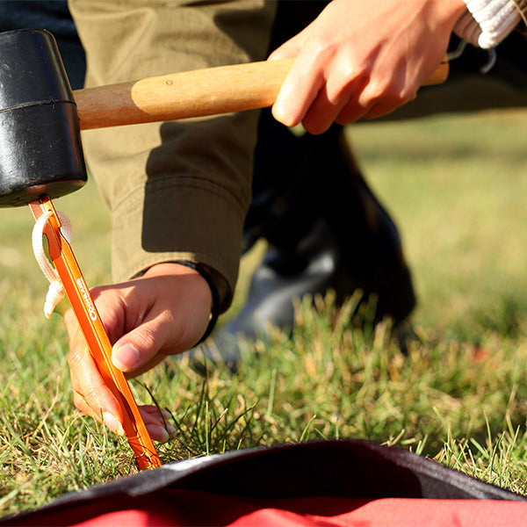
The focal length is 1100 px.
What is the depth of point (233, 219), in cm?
71.6
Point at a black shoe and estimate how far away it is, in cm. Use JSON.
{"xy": [314, 241], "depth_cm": 104.3}
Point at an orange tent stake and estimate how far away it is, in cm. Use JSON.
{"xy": [95, 333], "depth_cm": 60.4}
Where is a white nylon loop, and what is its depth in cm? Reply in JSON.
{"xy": [46, 263], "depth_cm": 61.3}
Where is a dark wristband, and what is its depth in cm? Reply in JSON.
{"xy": [212, 293], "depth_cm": 69.2}
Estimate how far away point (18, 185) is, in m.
0.610
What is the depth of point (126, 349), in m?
0.599
